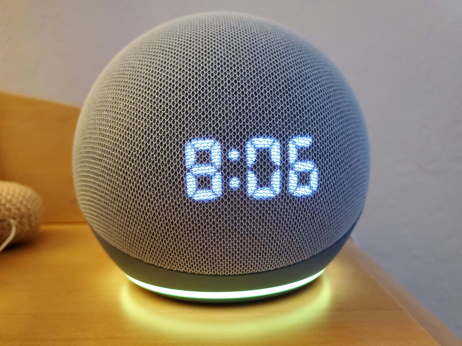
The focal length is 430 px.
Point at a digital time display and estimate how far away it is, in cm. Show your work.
Pixel: (251, 173)
Edge pixels: (186, 168), (317, 168)
Span in pixels = 317 - 186 = 131 px
Actual span ≈ 4.1 cm
Distance from the camera = focal length · actual span / span in pixels = 430 · 4.1 / 131 = 13.5 cm
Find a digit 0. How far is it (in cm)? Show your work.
Pixel: (253, 176)
Edge pixels: (263, 137), (264, 199)
Span in pixels = √((264 - 263)² + (199 - 137)²) = 62 px
Actual span ≈ 2.0 cm
Distance from the camera = focal length · actual span / span in pixels = 430 · 2.0 / 62 = 13.9 cm
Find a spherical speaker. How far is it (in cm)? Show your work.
Pixel: (221, 160)
Edge pixels: (75, 132), (367, 187)
Span in pixels = √((367 - 75)² + (187 - 132)²) = 297 px
Actual span ≈ 9.8 cm
Distance from the camera = focal length · actual span / span in pixels = 430 · 9.8 / 297 = 14.2 cm
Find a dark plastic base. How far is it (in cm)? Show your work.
Pixel: (222, 281)
Edge pixels: (126, 274), (333, 257)
Span in pixels = √((333 - 126)² + (274 - 257)²) = 208 px
Actual span ≈ 7.3 cm
Distance from the camera = focal length · actual span / span in pixels = 430 · 7.3 / 208 = 15.1 cm
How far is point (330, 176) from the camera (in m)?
0.14
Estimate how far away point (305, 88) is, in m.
0.14
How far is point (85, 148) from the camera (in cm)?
15.4
